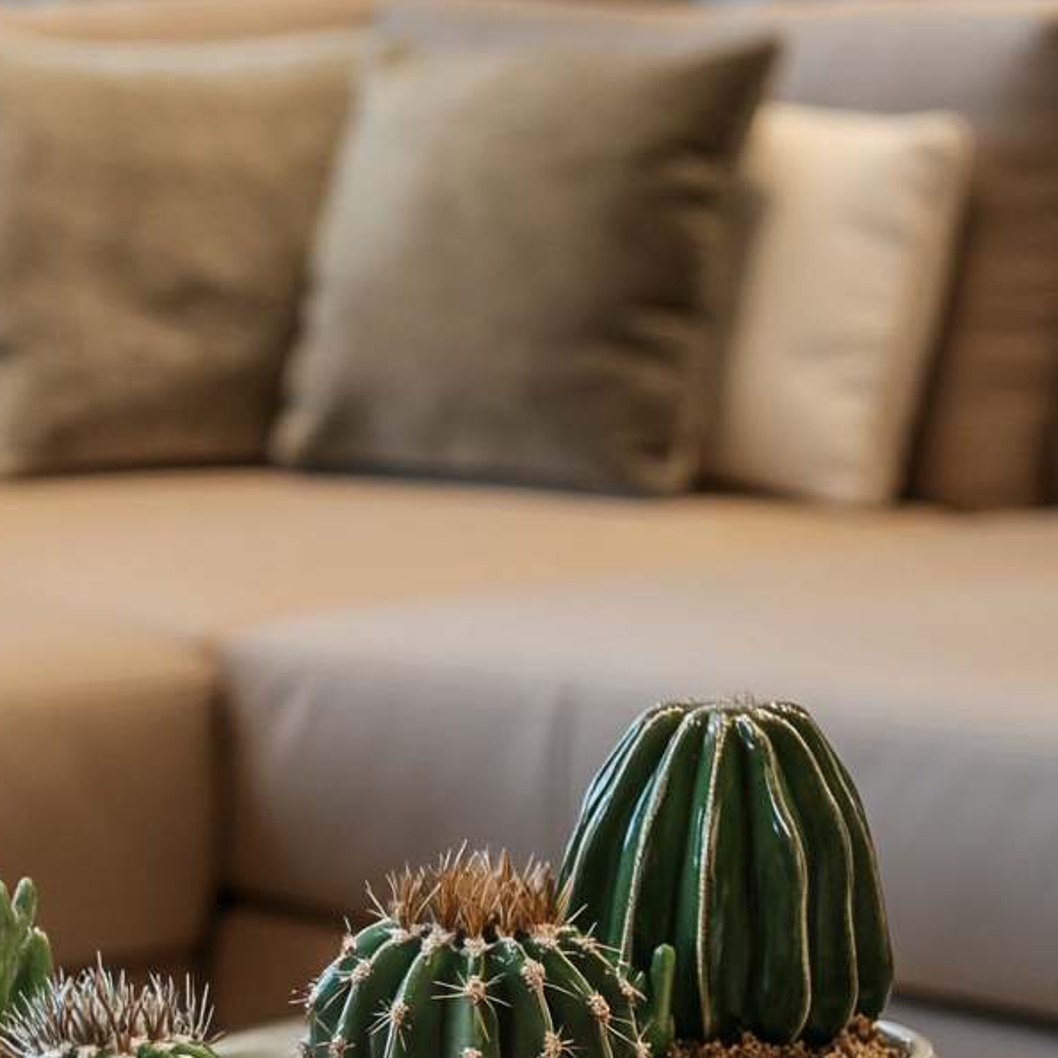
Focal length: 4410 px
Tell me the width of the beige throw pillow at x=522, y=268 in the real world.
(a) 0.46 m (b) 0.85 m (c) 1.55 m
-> a
